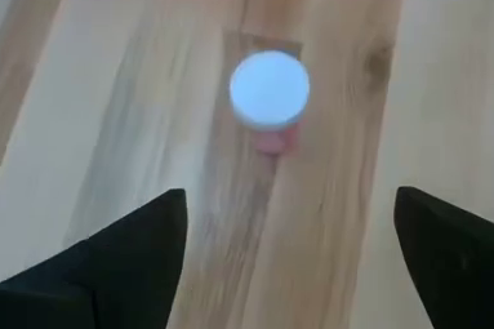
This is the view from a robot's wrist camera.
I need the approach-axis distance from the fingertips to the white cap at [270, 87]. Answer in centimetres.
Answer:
~3.9 centimetres.
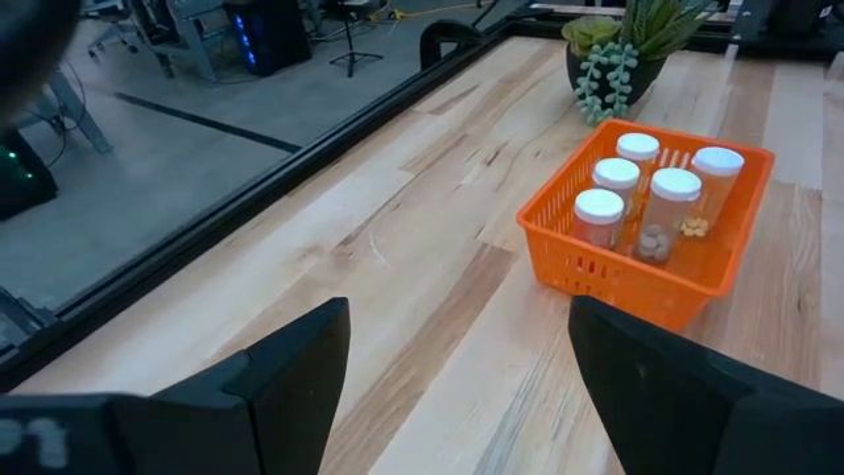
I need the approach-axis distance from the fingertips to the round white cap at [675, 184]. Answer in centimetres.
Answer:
~15.2 centimetres.
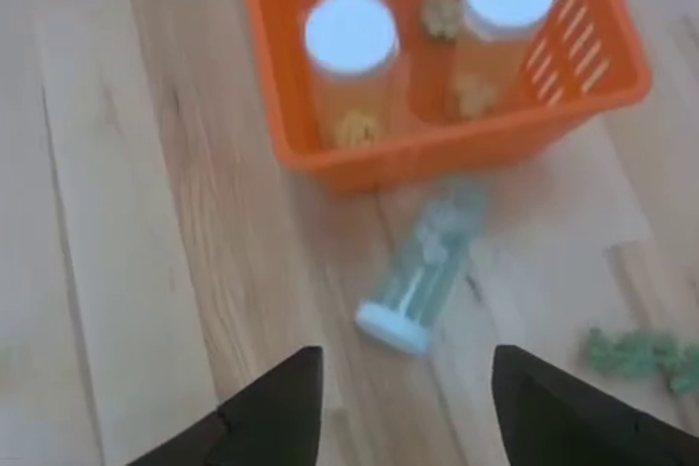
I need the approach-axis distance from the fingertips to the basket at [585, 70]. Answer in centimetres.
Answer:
~9.2 centimetres.
